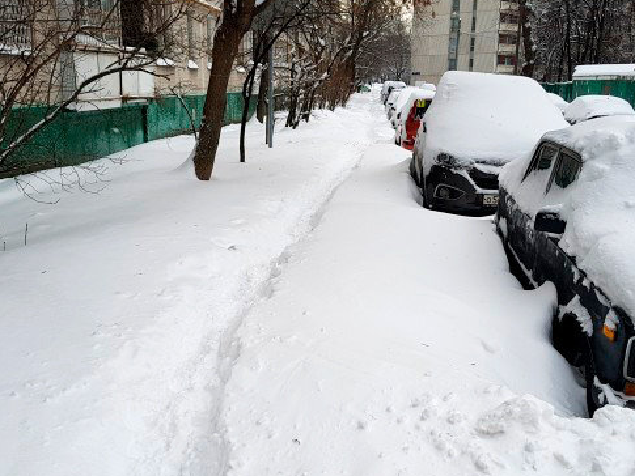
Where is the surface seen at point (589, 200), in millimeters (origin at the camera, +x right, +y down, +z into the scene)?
(1851, -253, 4494)

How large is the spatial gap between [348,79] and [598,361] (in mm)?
34631

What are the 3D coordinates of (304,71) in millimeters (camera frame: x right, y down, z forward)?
(-407, -5492, 22558)

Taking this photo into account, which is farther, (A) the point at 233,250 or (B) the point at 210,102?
(B) the point at 210,102

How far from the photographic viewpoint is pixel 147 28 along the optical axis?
40.1 feet

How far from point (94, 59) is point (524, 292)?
49.0 feet

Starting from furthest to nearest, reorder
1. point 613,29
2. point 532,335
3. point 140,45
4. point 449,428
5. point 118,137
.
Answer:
point 613,29 > point 118,137 > point 140,45 > point 532,335 > point 449,428

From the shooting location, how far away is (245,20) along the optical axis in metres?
11.1

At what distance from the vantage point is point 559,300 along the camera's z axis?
14.2ft

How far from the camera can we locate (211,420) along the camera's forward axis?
367 centimetres

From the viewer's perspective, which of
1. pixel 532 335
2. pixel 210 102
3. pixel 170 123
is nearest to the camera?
pixel 532 335

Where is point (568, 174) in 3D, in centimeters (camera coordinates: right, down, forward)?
(192, -48, 507)

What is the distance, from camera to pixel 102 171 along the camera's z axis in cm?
1301

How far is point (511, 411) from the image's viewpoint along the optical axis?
120 inches

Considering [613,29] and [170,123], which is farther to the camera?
[613,29]

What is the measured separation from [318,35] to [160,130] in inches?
262

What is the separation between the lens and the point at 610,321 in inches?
137

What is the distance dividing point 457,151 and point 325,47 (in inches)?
643

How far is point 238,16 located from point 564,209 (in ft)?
25.7

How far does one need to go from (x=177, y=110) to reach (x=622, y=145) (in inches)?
703

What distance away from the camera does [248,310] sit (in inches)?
206

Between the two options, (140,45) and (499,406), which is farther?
(140,45)

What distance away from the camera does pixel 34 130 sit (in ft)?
23.3
